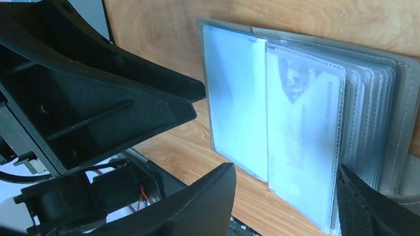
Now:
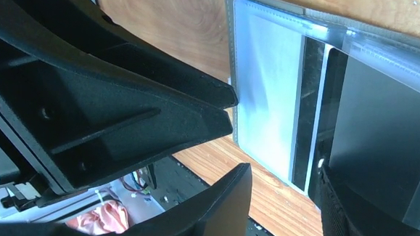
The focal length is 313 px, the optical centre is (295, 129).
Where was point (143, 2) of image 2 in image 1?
[153, 45]
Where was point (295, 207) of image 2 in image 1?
[283, 207]
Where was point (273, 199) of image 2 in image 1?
[265, 203]
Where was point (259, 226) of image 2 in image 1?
[257, 235]
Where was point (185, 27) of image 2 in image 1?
[186, 61]
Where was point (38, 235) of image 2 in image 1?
on the gripper
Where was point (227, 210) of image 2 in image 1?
on the gripper
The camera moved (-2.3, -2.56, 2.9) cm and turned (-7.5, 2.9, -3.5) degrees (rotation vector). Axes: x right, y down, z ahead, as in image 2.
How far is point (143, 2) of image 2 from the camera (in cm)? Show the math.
Same point in image 1: (153, 45)
Lens distortion: small
With the camera's turn undone = (153, 45) rotated by (7.5, -2.9, 3.5) degrees = (133, -13)
Disparity in y = -13 - 2 = -15 px
Pixels from centre = -13 - 129 = -142 px
Depth = (focal length × move down - pixels from centre × move ahead) / disparity = (313 × (-2.56) - (-142) × 2.9) / (-15) = (-801.28 - (-411.8)) / (-15) = -389.48 / (-15) = 26.0 cm
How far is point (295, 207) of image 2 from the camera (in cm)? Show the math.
Same point in image 1: (283, 207)
Lens distortion: small
With the camera's turn undone = (283, 207) rotated by (7.5, -2.9, 3.5) degrees = (264, 164)
Disparity in y = 164 - 207 = -43 px
Pixels from centre = 164 - 129 = 35 px
Depth = (focal length × move down - pixels from centre × move ahead) / disparity = (313 × (-2.56) - 35 × 2.9) / (-43) = (-801.28 - 101.5) / (-43) = -902.78 / (-43) = 21.0 cm
